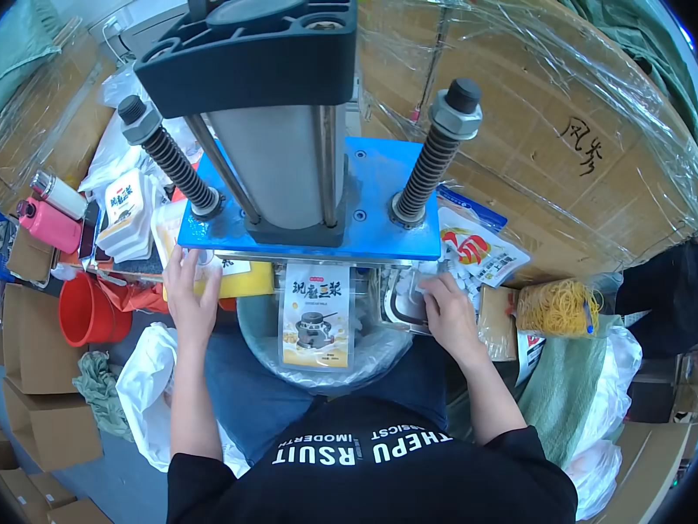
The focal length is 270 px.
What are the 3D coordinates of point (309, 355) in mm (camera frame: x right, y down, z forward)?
(-55, 132, 363)

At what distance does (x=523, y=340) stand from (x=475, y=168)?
1.032 ft

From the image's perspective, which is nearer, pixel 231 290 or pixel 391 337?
pixel 231 290

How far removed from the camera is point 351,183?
0.752 feet

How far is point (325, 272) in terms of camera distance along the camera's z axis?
15.18 inches

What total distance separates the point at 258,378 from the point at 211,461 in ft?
0.689

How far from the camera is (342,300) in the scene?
0.379m

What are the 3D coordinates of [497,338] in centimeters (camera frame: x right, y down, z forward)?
(24.9, 12.8, 38.8)

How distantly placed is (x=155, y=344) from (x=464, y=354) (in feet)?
2.555

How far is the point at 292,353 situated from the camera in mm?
364

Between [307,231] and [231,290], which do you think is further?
[231,290]

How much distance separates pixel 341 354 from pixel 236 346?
0.851 ft

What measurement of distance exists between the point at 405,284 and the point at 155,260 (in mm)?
473

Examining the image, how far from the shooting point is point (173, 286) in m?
0.305

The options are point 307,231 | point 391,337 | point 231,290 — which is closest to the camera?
point 307,231

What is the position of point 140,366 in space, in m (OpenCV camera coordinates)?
(-0.616, 0.318, 0.576)

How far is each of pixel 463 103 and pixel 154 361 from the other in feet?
2.904

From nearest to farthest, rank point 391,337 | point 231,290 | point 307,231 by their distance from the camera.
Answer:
point 307,231, point 231,290, point 391,337

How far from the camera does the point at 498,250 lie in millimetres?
341

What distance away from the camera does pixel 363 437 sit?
0.861 ft

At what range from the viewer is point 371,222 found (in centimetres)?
22.1

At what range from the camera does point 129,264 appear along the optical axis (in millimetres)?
422
